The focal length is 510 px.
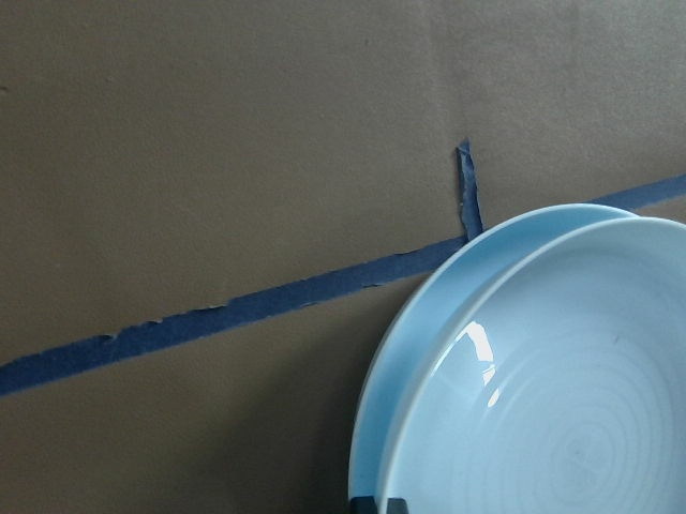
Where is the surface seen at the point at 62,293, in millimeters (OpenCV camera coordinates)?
(-83, 8, 150)

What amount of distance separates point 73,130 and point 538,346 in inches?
6.70

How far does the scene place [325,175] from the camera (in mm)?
175

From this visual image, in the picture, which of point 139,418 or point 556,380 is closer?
point 139,418

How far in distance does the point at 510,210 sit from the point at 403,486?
0.367 feet

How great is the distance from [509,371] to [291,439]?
82mm

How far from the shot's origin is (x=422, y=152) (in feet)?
0.614

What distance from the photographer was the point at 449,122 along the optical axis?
0.190m

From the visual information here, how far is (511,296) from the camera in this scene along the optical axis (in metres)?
0.176

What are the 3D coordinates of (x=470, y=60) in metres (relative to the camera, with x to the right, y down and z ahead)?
(0.049, -0.079, 0.192)

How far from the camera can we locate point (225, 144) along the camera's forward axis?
16.4 centimetres

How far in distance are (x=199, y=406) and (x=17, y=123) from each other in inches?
3.96

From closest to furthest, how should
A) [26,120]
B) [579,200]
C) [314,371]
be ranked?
[26,120]
[314,371]
[579,200]

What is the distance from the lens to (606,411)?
0.197 metres

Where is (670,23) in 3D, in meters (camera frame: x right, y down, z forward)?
(0.147, -0.110, 0.225)

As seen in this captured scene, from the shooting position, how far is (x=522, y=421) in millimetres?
187

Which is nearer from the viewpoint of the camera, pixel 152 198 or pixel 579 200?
pixel 152 198

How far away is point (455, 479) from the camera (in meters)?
0.179

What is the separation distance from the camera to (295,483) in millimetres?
177

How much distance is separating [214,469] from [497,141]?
0.520 feet

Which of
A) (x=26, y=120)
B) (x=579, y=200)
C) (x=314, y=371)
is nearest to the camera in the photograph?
(x=26, y=120)

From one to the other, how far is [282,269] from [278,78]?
0.064 metres

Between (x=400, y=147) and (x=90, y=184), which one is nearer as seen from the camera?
(x=90, y=184)
